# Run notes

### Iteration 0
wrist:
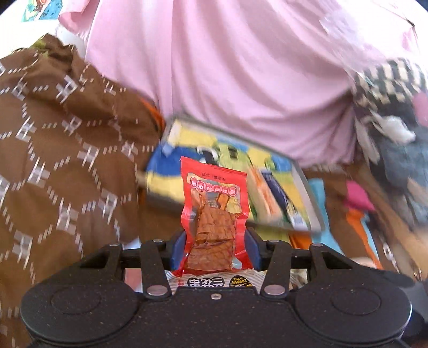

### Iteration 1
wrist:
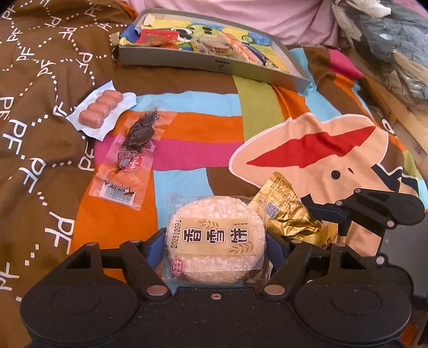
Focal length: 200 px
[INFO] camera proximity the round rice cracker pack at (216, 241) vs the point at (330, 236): round rice cracker pack at (216, 241)
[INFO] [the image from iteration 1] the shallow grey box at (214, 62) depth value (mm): 275
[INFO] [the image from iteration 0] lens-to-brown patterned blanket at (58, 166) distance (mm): 194
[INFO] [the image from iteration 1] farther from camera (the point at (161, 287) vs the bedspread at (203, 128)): bedspread at (203, 128)
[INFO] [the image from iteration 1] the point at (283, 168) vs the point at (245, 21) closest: point at (283, 168)
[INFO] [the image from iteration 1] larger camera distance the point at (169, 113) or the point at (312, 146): point at (312, 146)
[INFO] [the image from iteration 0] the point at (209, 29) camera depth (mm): 356
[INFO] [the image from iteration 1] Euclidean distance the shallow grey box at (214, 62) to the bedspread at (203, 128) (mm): 124
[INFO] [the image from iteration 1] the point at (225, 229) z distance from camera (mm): 133
